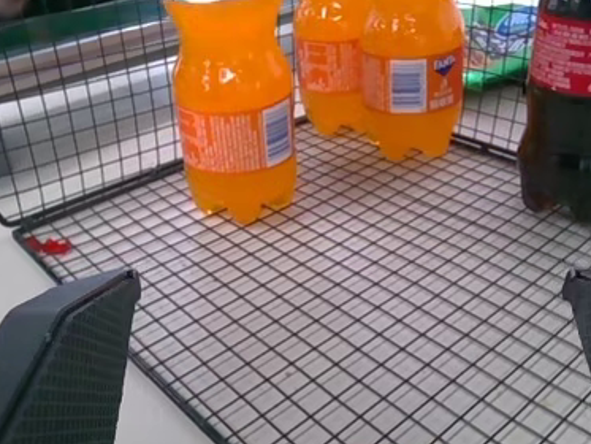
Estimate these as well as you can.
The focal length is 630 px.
Measured from the camera, the farther of the rack stand orange bottles seen at (236, 86) and the spot at pixel (246, 351) is the rack stand orange bottles seen at (236, 86).
Measured from the camera, the spot at pixel (148, 81) sits behind the spot at pixel (419, 118) by 10 cm.
Relative to the camera, the spot at pixel (583, 110) sits at a depth of 29 cm.
